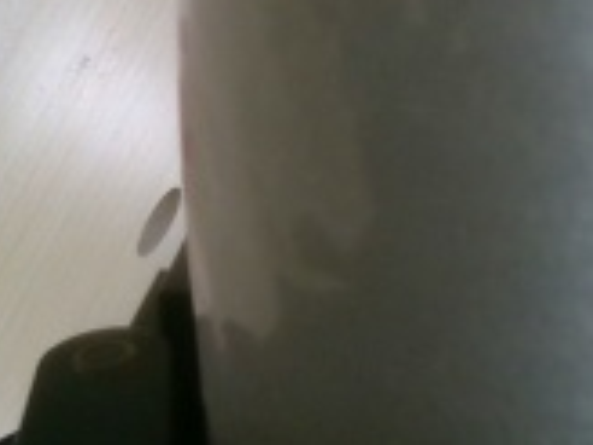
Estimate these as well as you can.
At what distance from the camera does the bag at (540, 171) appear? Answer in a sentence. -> Looking through the camera, the bag at (540, 171) is about 5.1 cm away.
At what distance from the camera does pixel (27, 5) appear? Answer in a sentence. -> Looking through the camera, pixel (27, 5) is about 27.1 cm away.
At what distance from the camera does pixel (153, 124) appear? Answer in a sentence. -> Looking through the camera, pixel (153, 124) is about 43.3 cm away.
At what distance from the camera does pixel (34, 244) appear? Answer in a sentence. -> Looking through the camera, pixel (34, 244) is about 37.1 cm away.
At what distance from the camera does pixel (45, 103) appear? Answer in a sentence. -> Looking through the camera, pixel (45, 103) is about 31.6 cm away.
